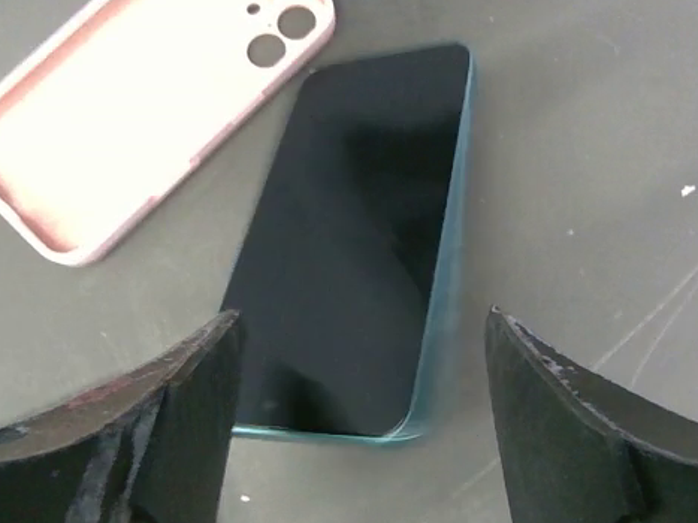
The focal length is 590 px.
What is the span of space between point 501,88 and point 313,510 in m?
0.18

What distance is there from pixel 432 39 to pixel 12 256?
0.19m

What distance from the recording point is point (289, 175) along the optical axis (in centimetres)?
22.6

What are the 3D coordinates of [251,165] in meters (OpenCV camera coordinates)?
(-0.039, -0.039, 0.238)

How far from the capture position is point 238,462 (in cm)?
22.3

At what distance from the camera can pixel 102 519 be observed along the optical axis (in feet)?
0.24

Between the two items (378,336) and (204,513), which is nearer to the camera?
(204,513)

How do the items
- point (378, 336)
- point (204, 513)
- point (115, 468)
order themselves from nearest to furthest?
point (115, 468)
point (204, 513)
point (378, 336)

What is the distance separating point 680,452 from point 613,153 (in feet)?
0.63

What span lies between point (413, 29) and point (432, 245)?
0.10 meters

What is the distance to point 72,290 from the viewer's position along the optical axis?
0.768ft

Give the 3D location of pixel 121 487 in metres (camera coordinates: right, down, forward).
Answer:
(-0.030, 0.030, 0.079)

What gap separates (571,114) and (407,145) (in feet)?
0.24

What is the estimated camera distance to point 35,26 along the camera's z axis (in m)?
0.25

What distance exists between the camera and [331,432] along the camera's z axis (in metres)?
0.19

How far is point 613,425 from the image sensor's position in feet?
0.26

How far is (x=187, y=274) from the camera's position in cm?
23.3

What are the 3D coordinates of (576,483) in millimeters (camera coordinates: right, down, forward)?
(34, 33, 85)

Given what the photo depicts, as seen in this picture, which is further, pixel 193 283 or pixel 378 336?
pixel 193 283

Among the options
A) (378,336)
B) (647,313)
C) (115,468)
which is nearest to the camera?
(115,468)

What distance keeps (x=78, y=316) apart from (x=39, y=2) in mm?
135

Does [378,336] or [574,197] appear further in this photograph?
[574,197]

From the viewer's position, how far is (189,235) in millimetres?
235
